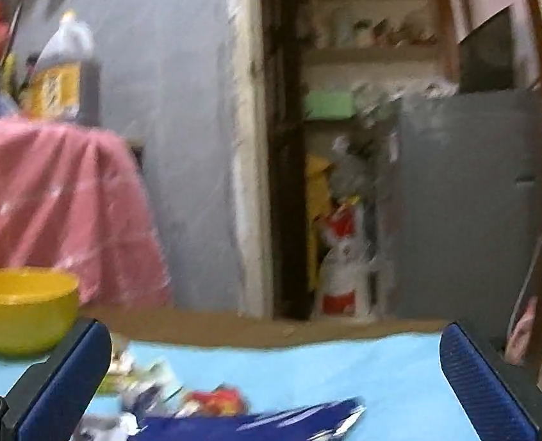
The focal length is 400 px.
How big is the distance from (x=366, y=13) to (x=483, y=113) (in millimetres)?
1197

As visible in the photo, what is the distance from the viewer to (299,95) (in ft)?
5.46

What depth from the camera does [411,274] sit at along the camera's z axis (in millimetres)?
1111

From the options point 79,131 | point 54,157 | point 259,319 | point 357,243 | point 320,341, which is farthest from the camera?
point 357,243

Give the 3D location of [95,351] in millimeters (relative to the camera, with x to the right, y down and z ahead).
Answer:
(-46, 35, 93)

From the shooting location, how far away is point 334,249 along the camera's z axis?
1674 millimetres

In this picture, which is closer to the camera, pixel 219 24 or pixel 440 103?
pixel 219 24

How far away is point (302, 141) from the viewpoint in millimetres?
1637

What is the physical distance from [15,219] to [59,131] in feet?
0.54

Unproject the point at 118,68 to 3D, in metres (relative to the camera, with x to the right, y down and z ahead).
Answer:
(-0.344, -0.340, 0.792)

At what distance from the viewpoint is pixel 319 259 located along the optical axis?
5.676 ft

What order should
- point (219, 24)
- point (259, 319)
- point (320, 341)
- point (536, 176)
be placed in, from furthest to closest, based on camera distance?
point (536, 176), point (219, 24), point (259, 319), point (320, 341)

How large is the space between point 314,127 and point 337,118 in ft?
0.40

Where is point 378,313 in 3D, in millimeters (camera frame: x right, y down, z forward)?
(443, 387, 1558)

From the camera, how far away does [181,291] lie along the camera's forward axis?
0.83 metres

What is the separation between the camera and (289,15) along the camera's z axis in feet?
5.13

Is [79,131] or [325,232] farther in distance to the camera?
[325,232]

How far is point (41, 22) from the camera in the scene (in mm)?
819

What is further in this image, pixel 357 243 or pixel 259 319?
pixel 357 243

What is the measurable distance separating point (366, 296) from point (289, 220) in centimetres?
48.7

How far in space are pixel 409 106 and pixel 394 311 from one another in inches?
25.32

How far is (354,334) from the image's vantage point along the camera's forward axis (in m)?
0.34

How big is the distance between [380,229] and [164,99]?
3.166ft
